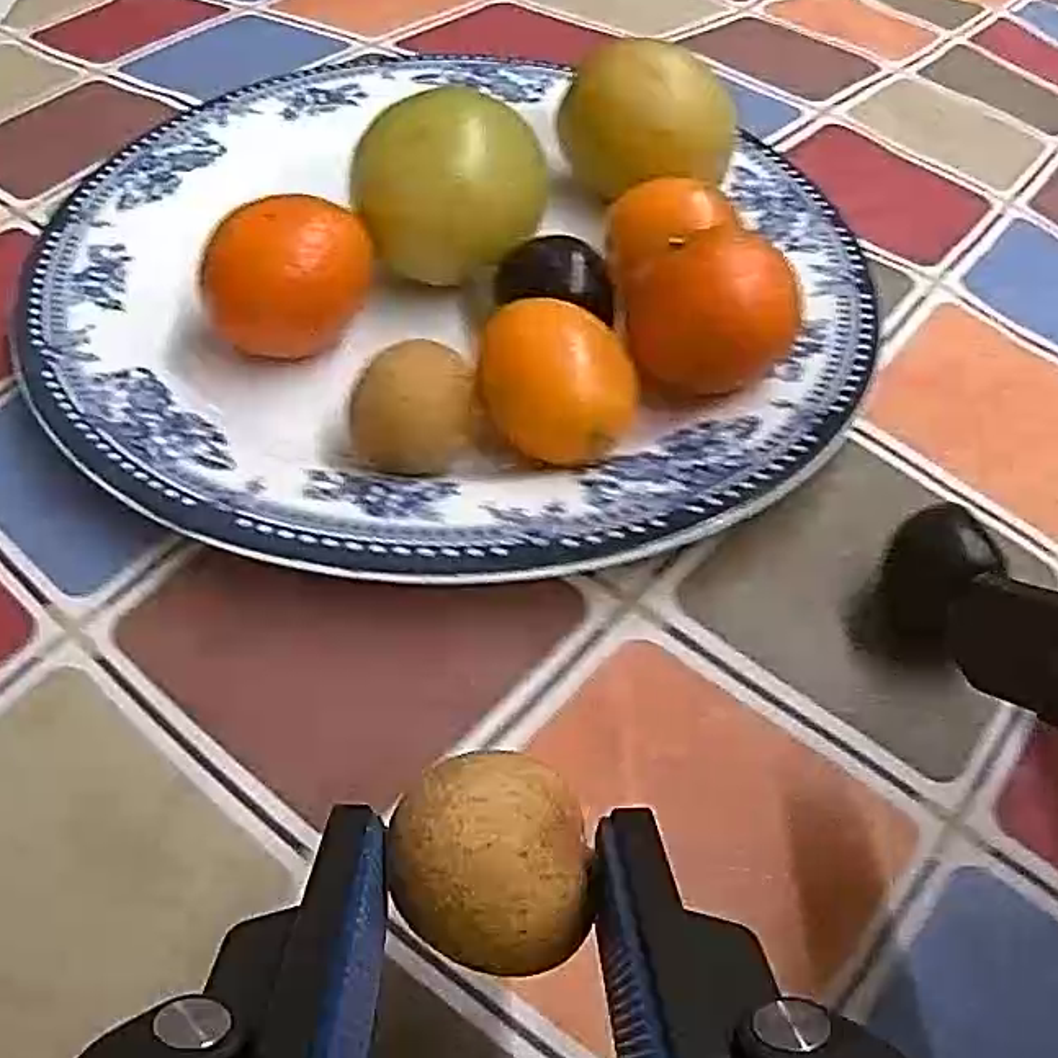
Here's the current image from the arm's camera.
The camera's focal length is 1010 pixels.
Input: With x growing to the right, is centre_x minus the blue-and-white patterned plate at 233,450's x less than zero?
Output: no
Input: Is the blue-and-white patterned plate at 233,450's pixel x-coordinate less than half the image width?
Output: yes
